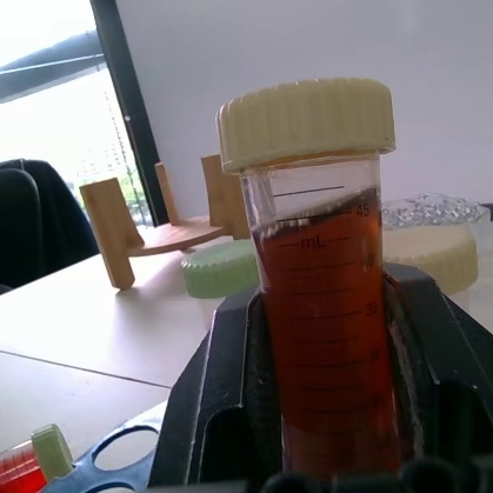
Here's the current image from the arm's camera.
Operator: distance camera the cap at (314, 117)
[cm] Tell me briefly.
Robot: The z-distance from the camera to the cap at (314, 117) is 7.3 cm.
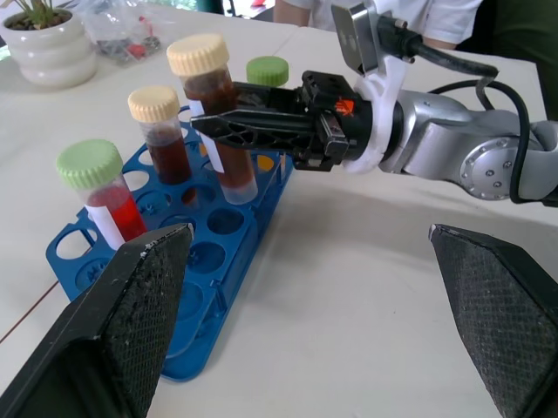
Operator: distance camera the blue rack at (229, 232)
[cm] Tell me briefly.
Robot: The z-distance from the camera to the blue rack at (229, 232) is 26.7 cm.
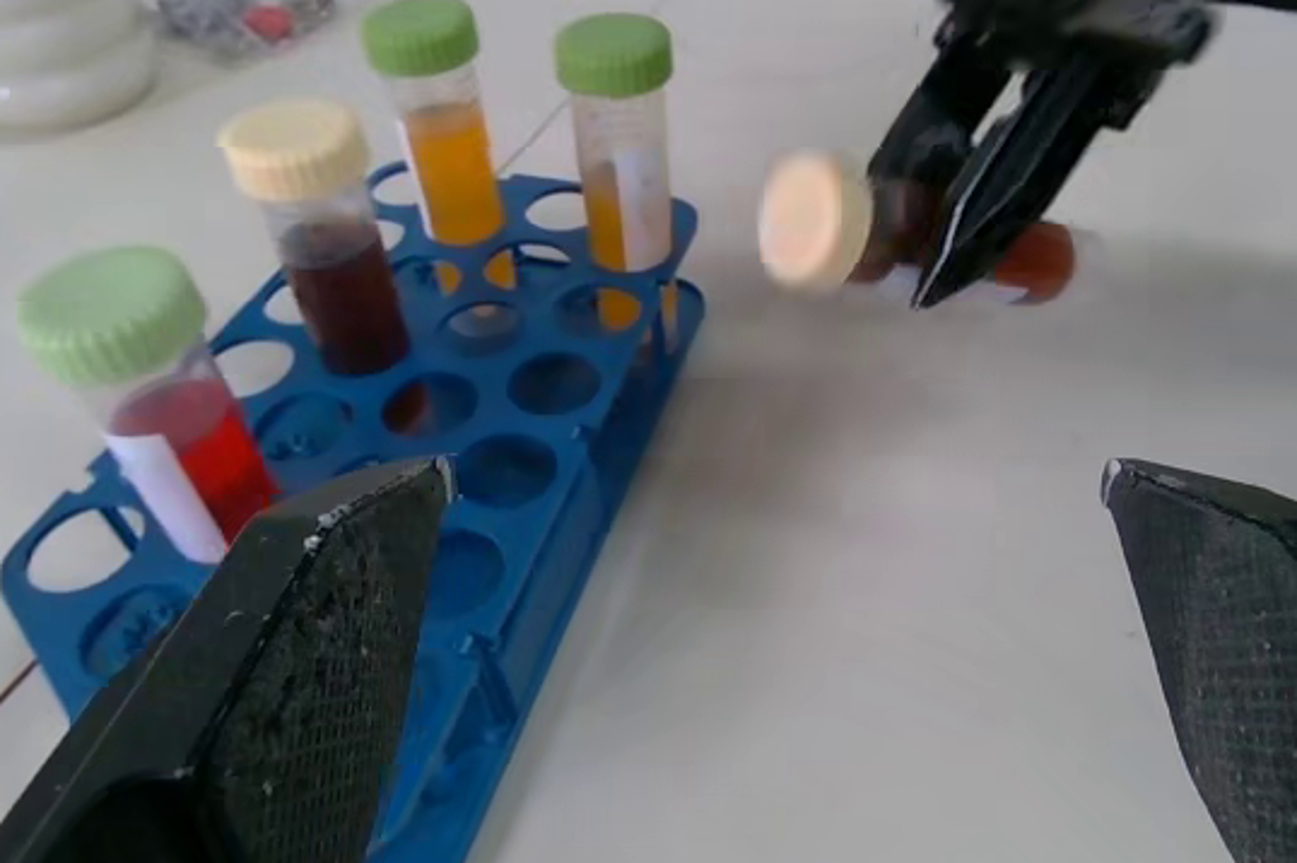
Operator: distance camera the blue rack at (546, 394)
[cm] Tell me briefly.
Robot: The z-distance from the camera to the blue rack at (546, 394) is 28.9 cm.
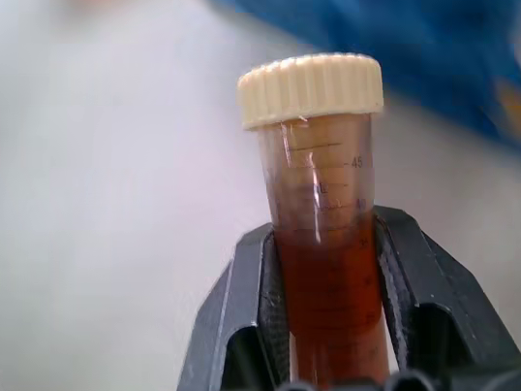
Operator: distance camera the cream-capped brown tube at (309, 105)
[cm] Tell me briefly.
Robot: The z-distance from the camera to the cream-capped brown tube at (309, 105) is 7.1 cm.
